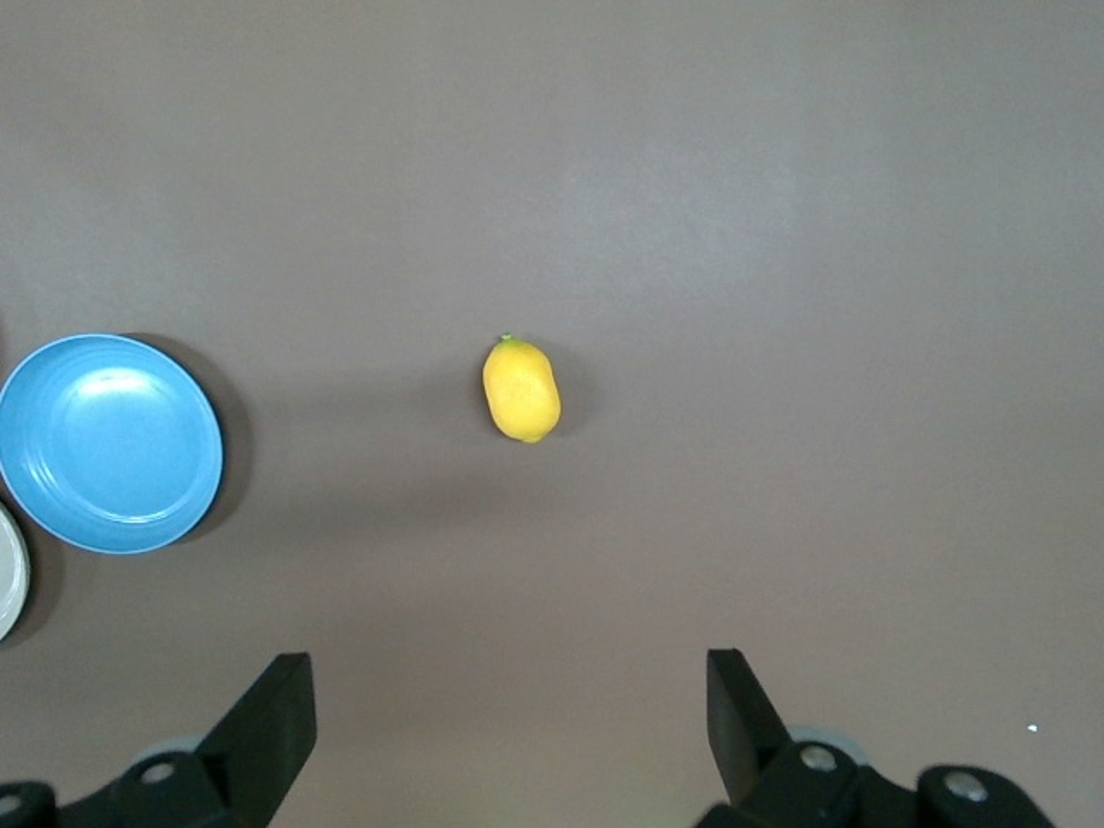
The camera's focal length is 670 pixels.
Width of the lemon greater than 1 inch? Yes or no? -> Yes
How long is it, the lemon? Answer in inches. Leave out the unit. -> 3.8
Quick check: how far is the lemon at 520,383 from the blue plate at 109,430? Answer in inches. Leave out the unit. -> 15.0
